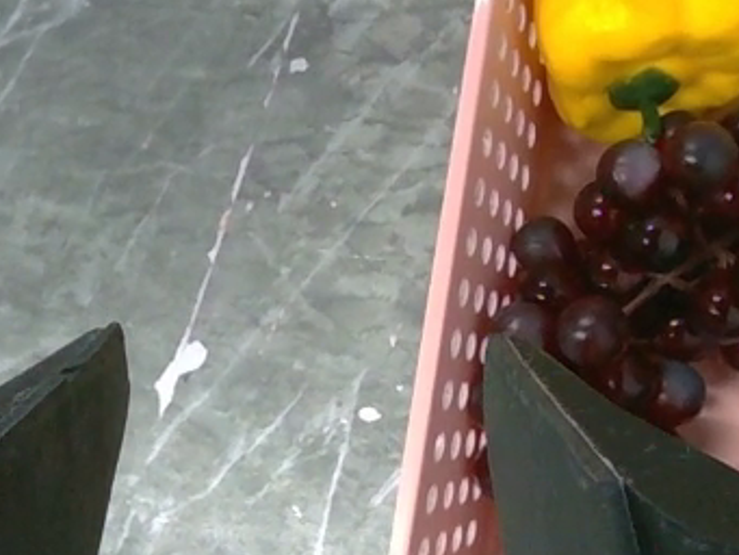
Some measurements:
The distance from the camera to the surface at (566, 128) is 33.6 cm.
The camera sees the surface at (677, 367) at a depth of 29.4 cm.
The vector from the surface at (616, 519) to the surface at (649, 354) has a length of 22.6 cm.
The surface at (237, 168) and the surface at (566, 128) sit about 13.4 cm from each other.
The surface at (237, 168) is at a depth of 38.4 cm.
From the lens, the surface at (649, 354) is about 29.6 cm away.
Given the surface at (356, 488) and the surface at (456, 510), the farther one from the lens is the surface at (356, 488).
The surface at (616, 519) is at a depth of 8.0 cm.
